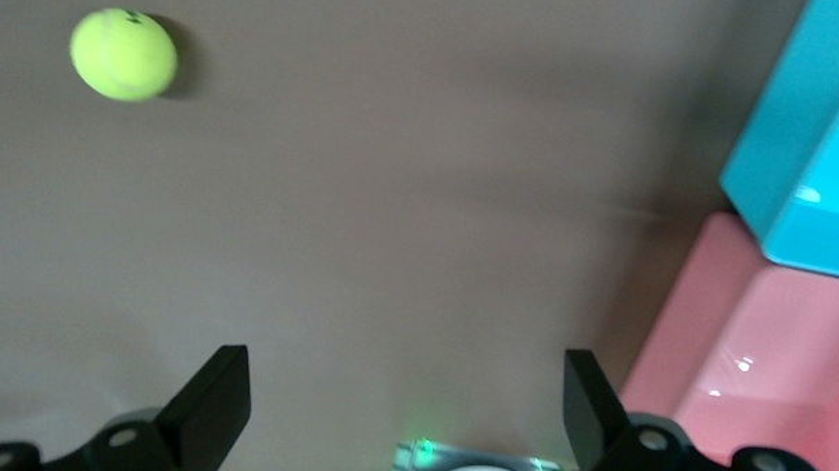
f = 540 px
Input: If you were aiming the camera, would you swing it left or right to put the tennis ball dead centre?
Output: left
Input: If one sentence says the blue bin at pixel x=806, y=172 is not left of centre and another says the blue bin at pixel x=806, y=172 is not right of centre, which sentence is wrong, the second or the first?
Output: the second
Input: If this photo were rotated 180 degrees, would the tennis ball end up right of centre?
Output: yes
